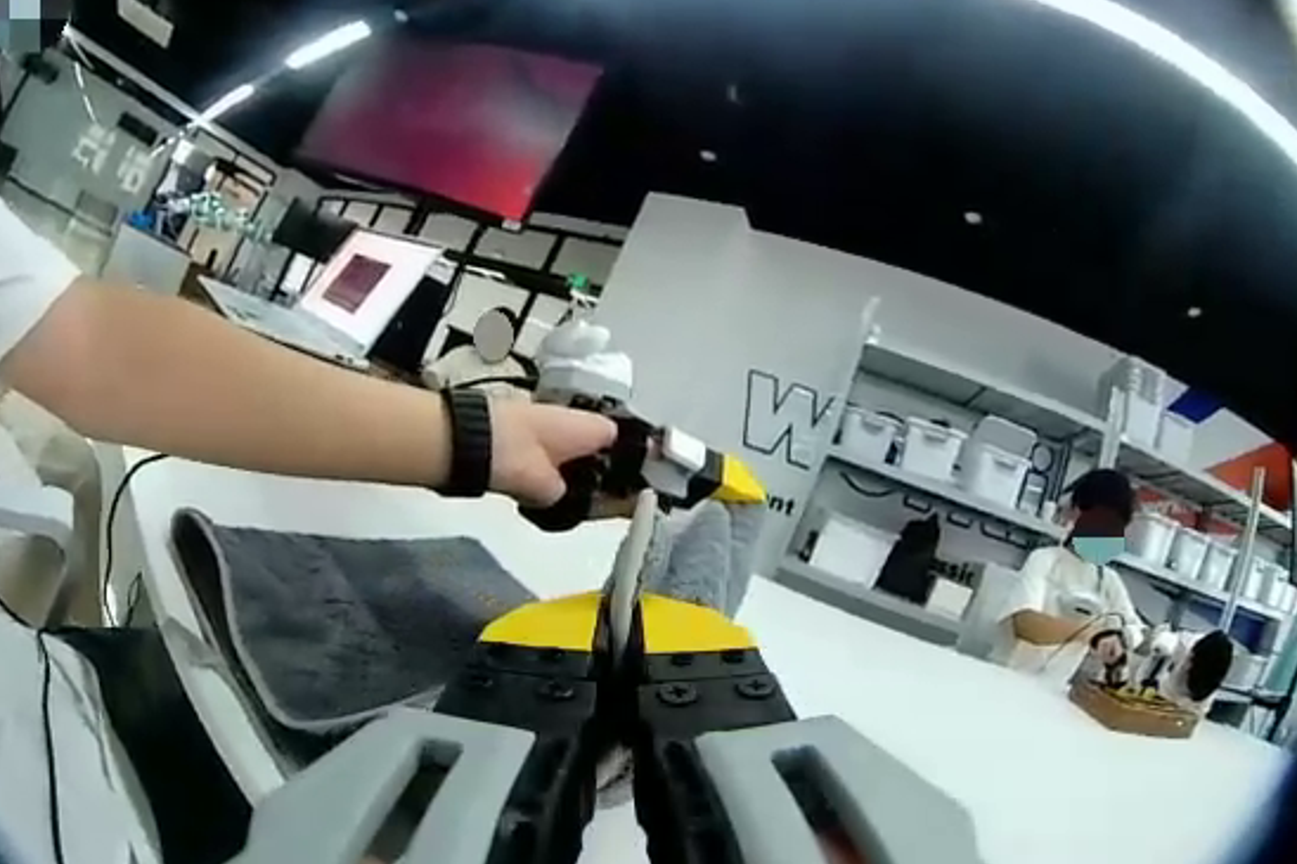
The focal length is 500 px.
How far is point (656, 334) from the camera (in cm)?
309.2
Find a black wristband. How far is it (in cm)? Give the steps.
Pixel: (469, 415)
Edges: (464, 496), (469, 392)
Span in the image = sqrt((469 - 464)^2 + (496 - 392)^2) = 104 px
Real span ≈ 6.2 cm
Distance from the camera = focal length * real span / span in the image = 500 * 6.2 / 104 = 29.8 cm
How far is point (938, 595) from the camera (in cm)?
188.1
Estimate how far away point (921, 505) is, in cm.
230.5
